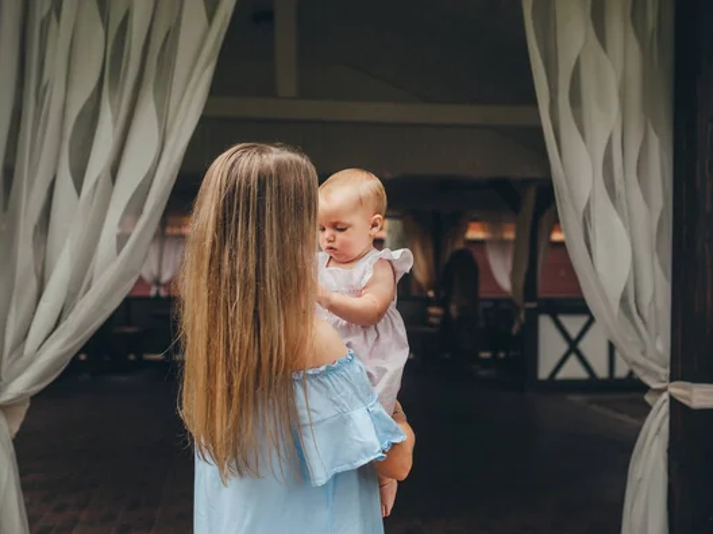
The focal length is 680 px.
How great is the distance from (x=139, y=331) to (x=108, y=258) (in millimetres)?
8514

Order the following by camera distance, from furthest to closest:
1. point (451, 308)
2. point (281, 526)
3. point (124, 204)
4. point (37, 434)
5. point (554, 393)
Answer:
point (451, 308) → point (554, 393) → point (37, 434) → point (124, 204) → point (281, 526)

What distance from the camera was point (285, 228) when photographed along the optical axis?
1.13 meters

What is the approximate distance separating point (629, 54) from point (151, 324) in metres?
10.5

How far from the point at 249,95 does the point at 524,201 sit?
4629 mm

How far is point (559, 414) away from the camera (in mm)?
7130

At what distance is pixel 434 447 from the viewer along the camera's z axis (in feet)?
18.5

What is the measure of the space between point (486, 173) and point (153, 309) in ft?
24.4

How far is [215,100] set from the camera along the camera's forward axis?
4568 millimetres

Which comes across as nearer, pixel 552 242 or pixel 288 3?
pixel 288 3

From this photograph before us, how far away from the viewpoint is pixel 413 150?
6.81 m

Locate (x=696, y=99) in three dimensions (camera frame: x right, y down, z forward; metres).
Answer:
(1.33, -0.66, 2.69)

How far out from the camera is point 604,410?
24.3ft

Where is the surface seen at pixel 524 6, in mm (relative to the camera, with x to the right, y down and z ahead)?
(673, -1045, 2736)

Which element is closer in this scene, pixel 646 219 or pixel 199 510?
pixel 199 510

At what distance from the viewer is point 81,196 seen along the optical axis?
8.06 feet

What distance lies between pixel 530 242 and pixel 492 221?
392cm

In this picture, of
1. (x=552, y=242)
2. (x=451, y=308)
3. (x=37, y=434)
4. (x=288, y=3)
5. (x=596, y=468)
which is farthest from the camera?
(x=552, y=242)

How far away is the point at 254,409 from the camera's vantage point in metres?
1.18

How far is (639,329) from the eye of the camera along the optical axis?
9.01 ft

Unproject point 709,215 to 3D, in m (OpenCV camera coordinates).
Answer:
(1.38, -0.20, 2.68)

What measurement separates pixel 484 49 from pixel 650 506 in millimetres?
3859
